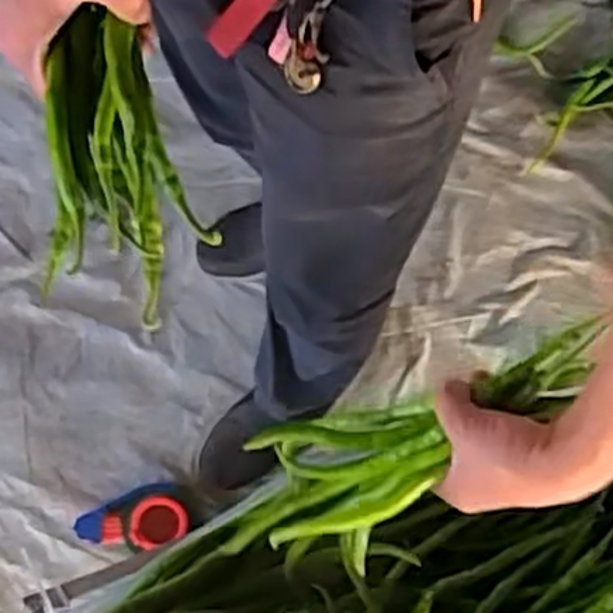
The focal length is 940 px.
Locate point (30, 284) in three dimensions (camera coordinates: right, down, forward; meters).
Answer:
(-0.386, -0.028, 1.308)

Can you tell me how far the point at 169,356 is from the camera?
130.4cm

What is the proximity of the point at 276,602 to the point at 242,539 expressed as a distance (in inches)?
4.84

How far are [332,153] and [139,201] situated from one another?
0.567 feet

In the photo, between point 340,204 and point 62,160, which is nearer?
point 62,160

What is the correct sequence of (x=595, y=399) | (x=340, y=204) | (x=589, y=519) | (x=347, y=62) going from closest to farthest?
(x=595, y=399) < (x=347, y=62) < (x=340, y=204) < (x=589, y=519)

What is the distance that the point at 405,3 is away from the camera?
0.580m

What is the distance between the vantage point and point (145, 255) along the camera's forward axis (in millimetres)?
559

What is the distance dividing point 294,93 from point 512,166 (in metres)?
0.767

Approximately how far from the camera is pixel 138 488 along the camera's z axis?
1.226 metres

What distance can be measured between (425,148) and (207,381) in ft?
2.185

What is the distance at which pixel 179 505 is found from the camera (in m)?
1.206

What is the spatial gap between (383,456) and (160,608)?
0.822ft

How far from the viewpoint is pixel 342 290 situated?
85.9 cm

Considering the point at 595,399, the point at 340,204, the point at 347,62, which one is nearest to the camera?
the point at 595,399

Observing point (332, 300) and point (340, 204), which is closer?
point (340, 204)

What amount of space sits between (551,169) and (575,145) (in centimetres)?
5.2

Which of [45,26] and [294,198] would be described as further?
[294,198]

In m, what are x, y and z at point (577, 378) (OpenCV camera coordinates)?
(0.182, 0.050, 0.635)

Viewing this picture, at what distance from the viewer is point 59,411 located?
4.178 feet

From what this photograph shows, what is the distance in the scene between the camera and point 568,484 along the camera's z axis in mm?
556

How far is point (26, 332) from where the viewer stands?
1294 millimetres

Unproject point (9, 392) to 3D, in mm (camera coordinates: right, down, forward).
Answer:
(-410, 120, 1274)
